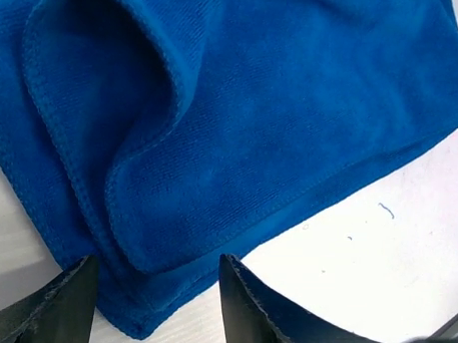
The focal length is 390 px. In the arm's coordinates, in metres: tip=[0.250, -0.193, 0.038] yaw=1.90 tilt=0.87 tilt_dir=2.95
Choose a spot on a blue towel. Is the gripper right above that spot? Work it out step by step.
Blue towel: pixel (175, 104)
Spot straight below the gripper: (149, 255)
Gap right in the image ≈ -0.001 m
Gap up in the image ≈ 0.056 m
Image right, in the arm's axes = (cos(yaw), sin(yaw)) = (cos(1.90), sin(1.90)) = (-0.323, 0.946)
Image up, in the arm's axes = (-sin(yaw), cos(yaw)) = (-0.946, -0.323)
Move = gap right · image right + gap up · image up = -0.001 · (-0.323, 0.946) + 0.056 · (-0.946, -0.323) = (-0.053, -0.019) m
Goal = tip + move = (0.250, -0.193) + (-0.053, -0.019) = (0.197, -0.212) m
Distance to move = √((-0.053)² + (-0.019)²) = 0.056 m
Lined up (within 0.02 m)? 0.056 ≥ 0.02, so no
